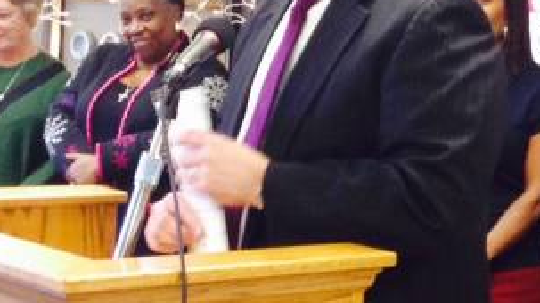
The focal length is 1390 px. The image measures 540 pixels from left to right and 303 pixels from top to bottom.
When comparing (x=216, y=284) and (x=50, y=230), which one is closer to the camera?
(x=216, y=284)

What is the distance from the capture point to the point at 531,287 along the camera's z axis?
3800 mm

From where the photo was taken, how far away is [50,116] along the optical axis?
417cm

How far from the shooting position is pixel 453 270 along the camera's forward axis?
205cm

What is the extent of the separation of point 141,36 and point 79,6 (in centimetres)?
138

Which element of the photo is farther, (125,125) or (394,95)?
(125,125)

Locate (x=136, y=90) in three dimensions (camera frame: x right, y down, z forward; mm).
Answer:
(-375, -175, 3986)

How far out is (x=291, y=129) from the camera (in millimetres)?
2069

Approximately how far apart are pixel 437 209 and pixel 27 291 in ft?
1.91

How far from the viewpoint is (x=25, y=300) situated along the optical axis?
1789mm

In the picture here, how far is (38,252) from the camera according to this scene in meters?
1.81

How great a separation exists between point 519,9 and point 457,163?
1.93 m

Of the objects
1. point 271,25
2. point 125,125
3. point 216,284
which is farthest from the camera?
point 125,125

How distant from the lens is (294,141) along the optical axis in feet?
6.78

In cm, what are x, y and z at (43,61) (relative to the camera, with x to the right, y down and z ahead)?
(-70, -28, 439)

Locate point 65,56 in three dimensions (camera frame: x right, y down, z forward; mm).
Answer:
(-767, -361, 5344)

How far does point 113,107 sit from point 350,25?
6.57 feet

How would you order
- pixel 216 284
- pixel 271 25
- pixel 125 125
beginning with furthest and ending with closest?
pixel 125 125
pixel 271 25
pixel 216 284

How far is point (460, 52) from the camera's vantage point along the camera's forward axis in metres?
2.01

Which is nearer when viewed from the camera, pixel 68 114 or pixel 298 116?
pixel 298 116

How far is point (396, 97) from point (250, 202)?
0.26 metres

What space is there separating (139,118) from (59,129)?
1.03 feet

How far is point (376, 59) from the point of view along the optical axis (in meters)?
2.02
